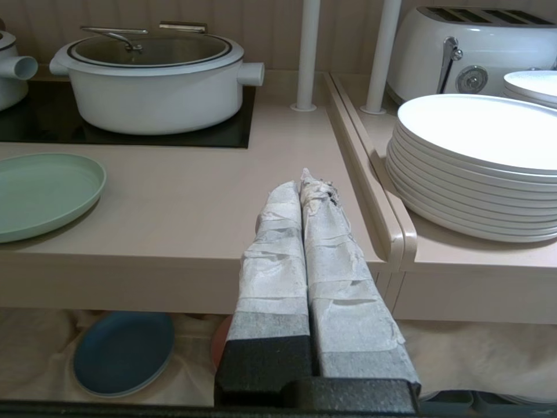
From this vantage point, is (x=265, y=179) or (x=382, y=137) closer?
(x=265, y=179)

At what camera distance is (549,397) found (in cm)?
71.2

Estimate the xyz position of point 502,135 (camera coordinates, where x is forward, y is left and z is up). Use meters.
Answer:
(0.440, -0.261, 0.086)

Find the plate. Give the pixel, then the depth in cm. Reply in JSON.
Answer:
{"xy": [15, 195], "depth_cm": 47.2}

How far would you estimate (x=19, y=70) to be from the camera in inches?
26.60

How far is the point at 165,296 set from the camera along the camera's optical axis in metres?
0.424

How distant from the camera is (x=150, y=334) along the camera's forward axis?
750 mm

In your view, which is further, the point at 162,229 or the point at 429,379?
the point at 429,379

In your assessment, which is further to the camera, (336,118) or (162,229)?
(336,118)

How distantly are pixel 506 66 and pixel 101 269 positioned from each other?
0.739m

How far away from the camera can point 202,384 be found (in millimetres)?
682

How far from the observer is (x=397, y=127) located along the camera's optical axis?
48.0 centimetres

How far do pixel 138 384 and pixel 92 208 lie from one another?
37.2cm

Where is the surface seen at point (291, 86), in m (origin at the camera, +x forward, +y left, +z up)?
(0.881, -0.031, 0.289)

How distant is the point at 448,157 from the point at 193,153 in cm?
36.8

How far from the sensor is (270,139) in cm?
64.6

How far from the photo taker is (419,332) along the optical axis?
0.615 meters

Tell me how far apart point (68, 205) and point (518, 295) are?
547 mm
